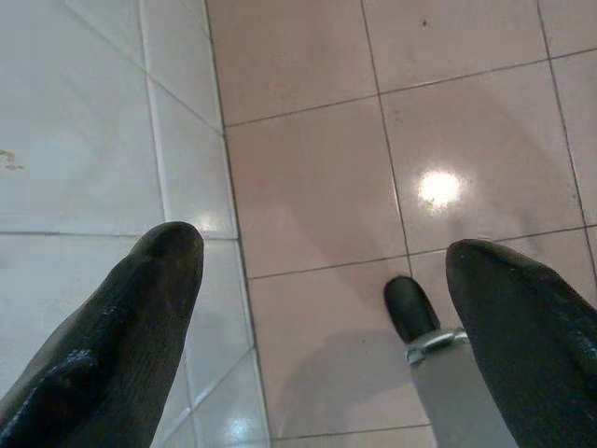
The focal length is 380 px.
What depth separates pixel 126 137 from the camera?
1.197 ft

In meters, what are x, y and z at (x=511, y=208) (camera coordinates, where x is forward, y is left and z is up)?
(0.625, -0.346, 0.023)

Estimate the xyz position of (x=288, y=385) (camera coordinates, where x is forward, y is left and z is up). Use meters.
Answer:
(0.660, 0.024, -0.283)

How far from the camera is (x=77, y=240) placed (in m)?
0.28

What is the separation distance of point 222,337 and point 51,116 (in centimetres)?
38.1

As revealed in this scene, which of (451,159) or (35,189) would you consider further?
(451,159)

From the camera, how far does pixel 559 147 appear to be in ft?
2.04

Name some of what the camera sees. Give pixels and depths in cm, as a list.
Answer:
- white tiled wall (93, 121): 32.2 cm
- pink tiled floor (318, 160): 67.4 cm

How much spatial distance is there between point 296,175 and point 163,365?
614 millimetres

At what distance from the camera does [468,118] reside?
0.64m

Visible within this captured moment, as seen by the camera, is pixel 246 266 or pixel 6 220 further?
pixel 246 266

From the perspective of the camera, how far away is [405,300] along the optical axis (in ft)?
2.06

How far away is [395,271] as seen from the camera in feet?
2.11

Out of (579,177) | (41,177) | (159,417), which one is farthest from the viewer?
(579,177)

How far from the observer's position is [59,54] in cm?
29.5

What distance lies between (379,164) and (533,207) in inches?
10.27

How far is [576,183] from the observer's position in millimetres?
616

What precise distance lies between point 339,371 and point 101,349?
2.118 feet
